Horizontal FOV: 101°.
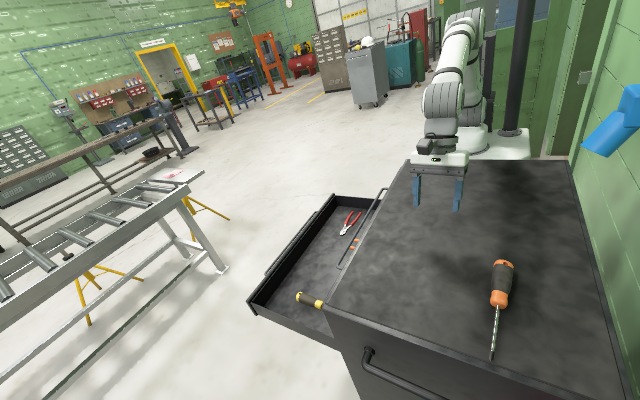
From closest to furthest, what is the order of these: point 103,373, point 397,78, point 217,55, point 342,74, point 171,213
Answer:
point 103,373
point 171,213
point 397,78
point 342,74
point 217,55

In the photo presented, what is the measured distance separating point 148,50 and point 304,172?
312.29 inches

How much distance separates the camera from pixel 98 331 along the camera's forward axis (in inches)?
78.38

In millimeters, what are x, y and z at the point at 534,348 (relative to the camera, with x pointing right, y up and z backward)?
(343, -238, -422)

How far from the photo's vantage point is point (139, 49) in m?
7.740

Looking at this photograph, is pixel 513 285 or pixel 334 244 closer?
pixel 513 285

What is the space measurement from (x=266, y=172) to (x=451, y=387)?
3372mm

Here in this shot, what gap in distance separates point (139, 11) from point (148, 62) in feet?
14.890

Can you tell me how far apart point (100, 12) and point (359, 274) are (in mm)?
10003

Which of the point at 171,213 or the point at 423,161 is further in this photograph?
the point at 171,213

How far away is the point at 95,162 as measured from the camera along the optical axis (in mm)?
6996

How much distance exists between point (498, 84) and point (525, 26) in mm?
1454

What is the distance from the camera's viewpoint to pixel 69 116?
6242mm

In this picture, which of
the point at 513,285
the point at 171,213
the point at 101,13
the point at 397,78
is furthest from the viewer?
the point at 101,13

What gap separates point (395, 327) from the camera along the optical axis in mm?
507

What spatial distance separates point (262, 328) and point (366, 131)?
122.51 inches

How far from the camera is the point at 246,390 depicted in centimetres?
137.1

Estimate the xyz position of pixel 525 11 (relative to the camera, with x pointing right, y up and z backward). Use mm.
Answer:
(710, 651, -911)

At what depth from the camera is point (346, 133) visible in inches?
160.86

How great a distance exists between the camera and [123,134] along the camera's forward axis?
443.2 centimetres

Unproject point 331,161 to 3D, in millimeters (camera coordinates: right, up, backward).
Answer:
(148, 495, -3392)

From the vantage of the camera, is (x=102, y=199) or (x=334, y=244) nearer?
(x=334, y=244)

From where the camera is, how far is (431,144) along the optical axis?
499 mm
